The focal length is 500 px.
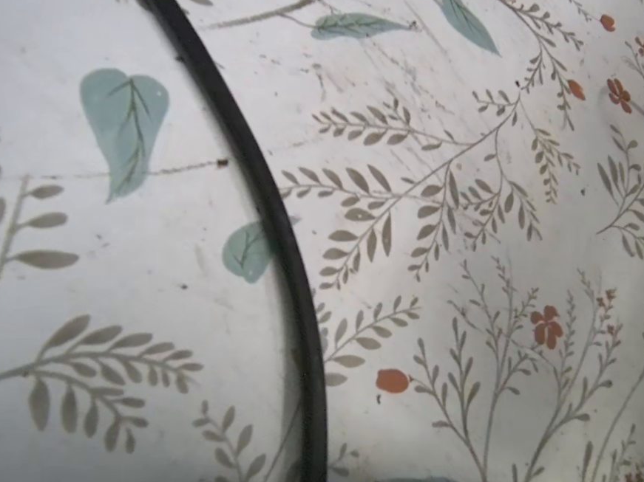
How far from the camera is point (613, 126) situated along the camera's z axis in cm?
21.4

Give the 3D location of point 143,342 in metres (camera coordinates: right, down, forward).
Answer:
(-0.038, 0.021, 0.112)

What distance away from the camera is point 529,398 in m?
0.14

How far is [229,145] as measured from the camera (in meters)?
0.14

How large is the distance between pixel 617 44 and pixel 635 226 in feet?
0.31

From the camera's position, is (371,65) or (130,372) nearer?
(130,372)

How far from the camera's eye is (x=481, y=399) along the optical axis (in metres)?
0.14

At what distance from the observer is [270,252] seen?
13.1 centimetres

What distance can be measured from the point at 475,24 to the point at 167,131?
0.420 ft

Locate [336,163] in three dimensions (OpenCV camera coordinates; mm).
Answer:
(5, -20, 149)

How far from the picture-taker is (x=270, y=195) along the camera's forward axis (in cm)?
13.3

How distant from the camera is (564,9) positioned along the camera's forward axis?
229 mm

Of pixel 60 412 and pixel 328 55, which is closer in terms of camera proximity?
pixel 60 412

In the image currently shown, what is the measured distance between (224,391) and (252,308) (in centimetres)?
2.0

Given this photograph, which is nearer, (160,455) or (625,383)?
(160,455)

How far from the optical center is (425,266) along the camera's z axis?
147 mm
